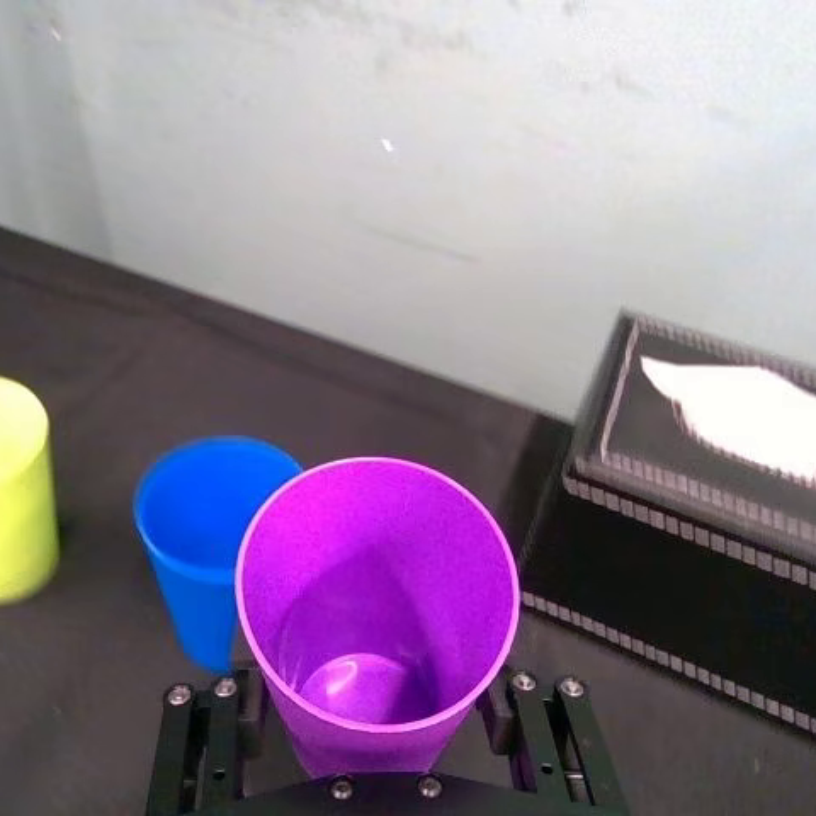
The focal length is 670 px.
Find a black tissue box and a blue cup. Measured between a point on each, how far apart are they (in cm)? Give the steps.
Black tissue box: pixel (696, 539), depth ≈ 24.2 cm
Blue cup: pixel (201, 493), depth ≈ 26.9 cm
Offset across the image ≈ 18.5 cm
Depth offset = 26.9 - 24.2 = 2.7 cm
Straight-line distance = sqrt(offset across the image^2 + depth offset^2) = sqrt(18.5^2 + 2.7^2) = 18.7 cm
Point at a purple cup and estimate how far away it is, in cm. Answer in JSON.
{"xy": [378, 594], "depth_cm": 18.4}
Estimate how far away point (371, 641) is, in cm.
19.5
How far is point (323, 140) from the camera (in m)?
0.657
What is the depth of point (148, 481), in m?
0.241
